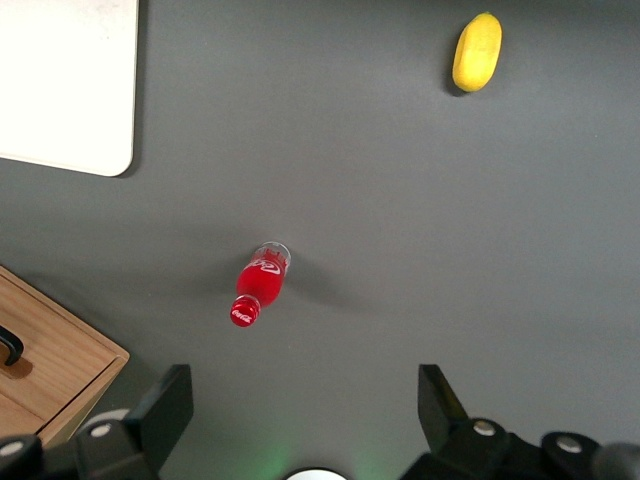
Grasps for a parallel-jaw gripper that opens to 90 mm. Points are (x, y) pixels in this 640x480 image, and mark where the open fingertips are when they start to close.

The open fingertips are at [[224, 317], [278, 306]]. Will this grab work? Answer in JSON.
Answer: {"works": true}

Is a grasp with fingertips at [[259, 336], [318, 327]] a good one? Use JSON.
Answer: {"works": false, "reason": "misses"}

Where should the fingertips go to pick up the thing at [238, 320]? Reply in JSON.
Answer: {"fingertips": [[227, 294], [270, 312]]}

